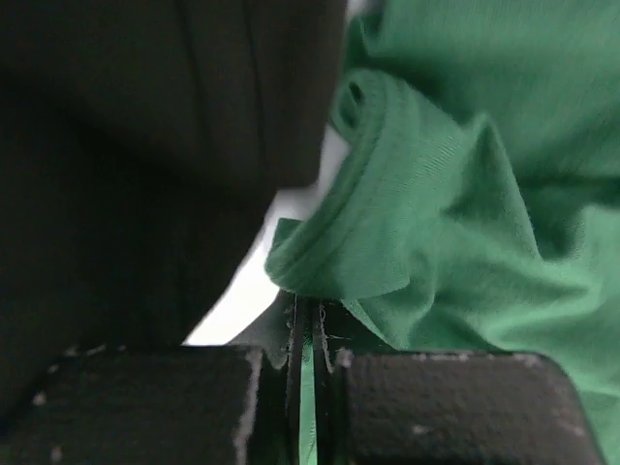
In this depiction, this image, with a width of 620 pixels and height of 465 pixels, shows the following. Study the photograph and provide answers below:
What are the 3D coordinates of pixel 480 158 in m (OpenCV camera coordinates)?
(0.054, -0.025, 0.120)

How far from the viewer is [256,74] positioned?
11.2 cm

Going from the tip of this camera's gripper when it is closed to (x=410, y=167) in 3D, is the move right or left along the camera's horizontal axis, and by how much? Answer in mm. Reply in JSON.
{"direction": "right", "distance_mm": 31}

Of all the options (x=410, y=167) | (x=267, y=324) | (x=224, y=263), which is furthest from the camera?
(x=224, y=263)

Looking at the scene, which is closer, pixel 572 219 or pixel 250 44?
pixel 250 44

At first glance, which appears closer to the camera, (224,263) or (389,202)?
(389,202)

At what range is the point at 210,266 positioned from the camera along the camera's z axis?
15.4 cm

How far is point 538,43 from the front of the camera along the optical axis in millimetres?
101

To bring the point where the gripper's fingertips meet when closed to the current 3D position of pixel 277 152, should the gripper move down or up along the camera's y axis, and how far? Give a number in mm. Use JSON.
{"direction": "up", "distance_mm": 45}

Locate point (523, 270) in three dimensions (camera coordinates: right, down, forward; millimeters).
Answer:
(75, 12, 134)

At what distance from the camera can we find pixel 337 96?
0.115 meters

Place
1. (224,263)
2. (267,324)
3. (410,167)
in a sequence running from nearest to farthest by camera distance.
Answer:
1. (267,324)
2. (410,167)
3. (224,263)

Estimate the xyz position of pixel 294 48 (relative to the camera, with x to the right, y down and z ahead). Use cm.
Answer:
(-0.5, -5.3, 10.7)

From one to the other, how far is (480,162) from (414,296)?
2.08 inches

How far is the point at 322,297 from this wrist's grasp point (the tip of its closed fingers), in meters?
0.037

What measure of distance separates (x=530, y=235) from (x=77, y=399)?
134 millimetres

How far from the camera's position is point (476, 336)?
0.145 metres

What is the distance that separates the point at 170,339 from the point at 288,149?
0.329 feet

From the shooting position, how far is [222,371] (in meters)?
0.033

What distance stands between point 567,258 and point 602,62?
0.208 feet

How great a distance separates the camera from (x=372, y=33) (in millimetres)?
104

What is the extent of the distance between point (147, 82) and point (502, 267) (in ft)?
0.432

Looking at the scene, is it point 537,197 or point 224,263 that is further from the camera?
point 224,263

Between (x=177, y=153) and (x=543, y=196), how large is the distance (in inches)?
4.97

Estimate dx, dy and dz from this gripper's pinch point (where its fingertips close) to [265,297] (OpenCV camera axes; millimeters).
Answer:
(-18, 8, 9)

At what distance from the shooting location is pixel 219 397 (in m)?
0.032

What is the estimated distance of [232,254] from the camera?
0.498 ft
